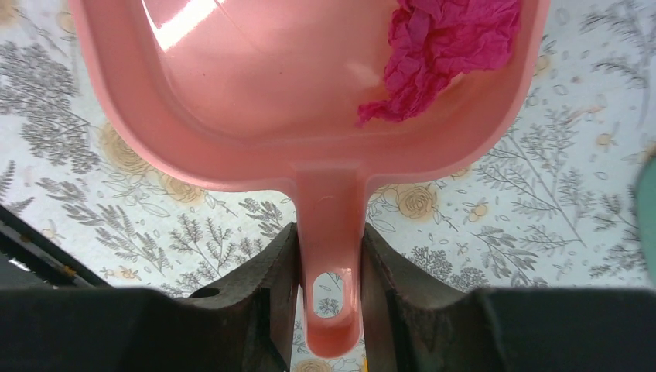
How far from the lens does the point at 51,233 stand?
0.254 metres

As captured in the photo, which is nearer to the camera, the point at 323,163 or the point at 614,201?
the point at 323,163

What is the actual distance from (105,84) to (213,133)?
0.039 meters

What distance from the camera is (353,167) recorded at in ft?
0.397

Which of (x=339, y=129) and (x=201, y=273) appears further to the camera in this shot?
(x=201, y=273)

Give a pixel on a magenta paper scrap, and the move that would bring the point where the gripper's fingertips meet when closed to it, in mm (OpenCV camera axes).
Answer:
[441, 54], offset (39, -65, -35)

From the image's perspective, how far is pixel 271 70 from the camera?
12.7cm

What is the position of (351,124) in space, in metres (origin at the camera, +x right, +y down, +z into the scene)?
(0.008, -0.026, 0.135)

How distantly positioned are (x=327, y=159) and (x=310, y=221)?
2.4 cm

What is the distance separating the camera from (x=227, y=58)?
0.406ft

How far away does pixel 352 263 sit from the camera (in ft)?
0.434

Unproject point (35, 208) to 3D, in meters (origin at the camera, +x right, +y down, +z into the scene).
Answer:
(-0.218, 0.013, 0.244)

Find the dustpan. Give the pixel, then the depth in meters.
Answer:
(255,77), 0.127 meters

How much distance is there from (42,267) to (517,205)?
382 mm

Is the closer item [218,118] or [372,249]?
[372,249]

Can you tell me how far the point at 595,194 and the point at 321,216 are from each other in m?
0.248

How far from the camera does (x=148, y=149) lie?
0.347 ft

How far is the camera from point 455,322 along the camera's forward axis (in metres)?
0.038

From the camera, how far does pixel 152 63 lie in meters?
0.117
